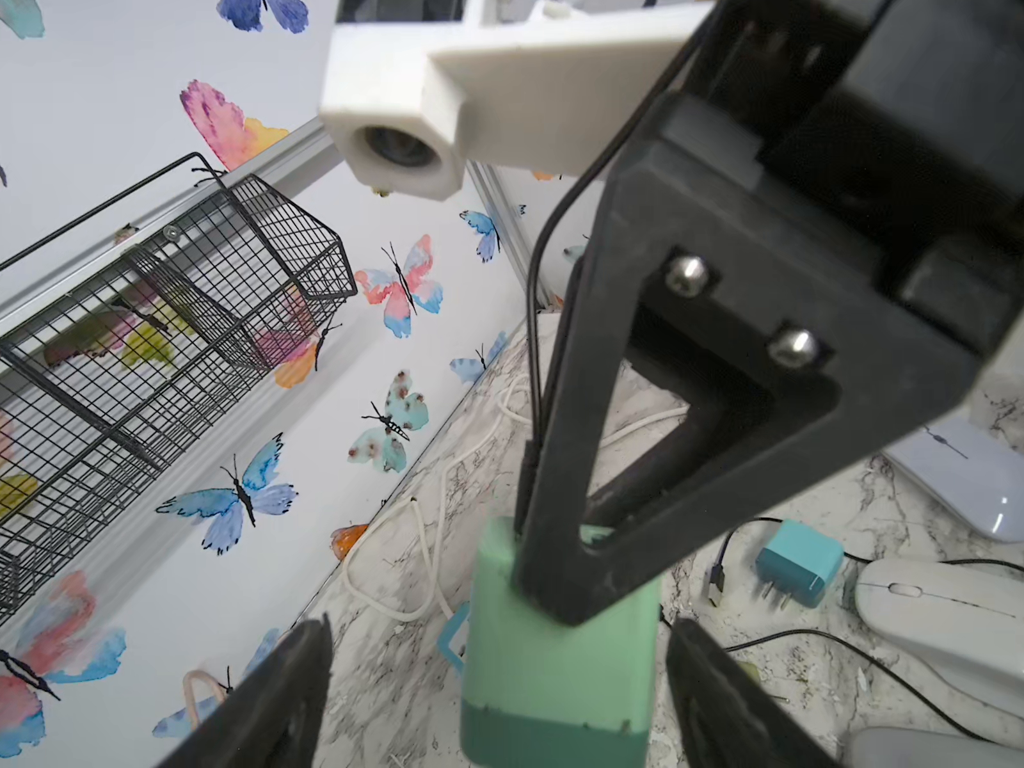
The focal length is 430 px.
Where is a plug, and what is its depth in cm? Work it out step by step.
Location: (800, 558)
Opposite edges: (781, 592), (817, 531)
Apparent span = sqrt((817 - 781)**2 + (592 - 531)**2) = 71 px
True span ~ 5.0 cm
Depth = focal length * true span / apparent span = 430 * 5.0 / 71 = 30.3 cm
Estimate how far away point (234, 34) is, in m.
0.45
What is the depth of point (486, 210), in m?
0.75
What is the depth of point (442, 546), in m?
0.51
